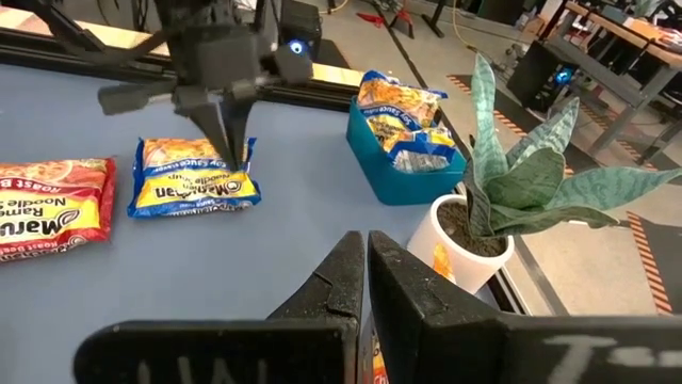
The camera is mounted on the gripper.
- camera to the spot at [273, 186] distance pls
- Somewhere near 45 cm.
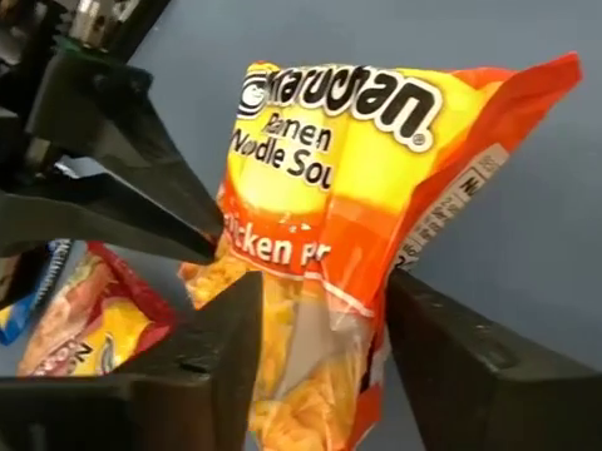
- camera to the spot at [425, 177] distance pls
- Somewhere near 8 cm.
